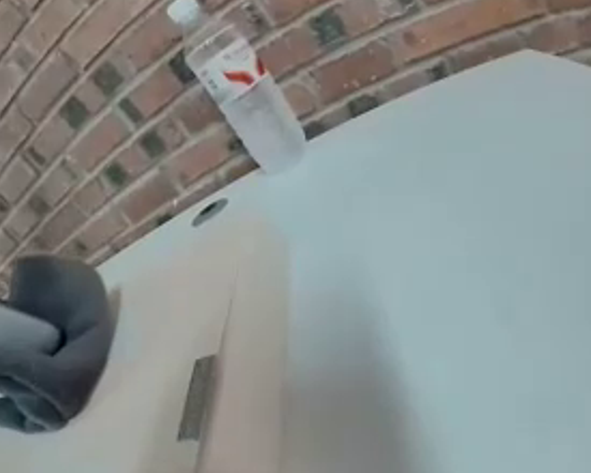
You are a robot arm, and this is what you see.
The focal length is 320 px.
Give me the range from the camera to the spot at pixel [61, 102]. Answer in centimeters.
42.0 centimeters
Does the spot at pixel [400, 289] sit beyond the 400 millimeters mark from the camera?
no
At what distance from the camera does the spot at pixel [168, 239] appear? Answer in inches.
18.0 inches
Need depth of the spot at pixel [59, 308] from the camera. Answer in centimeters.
15.9 centimeters
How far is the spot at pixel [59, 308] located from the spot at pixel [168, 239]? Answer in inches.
11.9 inches
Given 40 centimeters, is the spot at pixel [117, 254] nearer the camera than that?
no
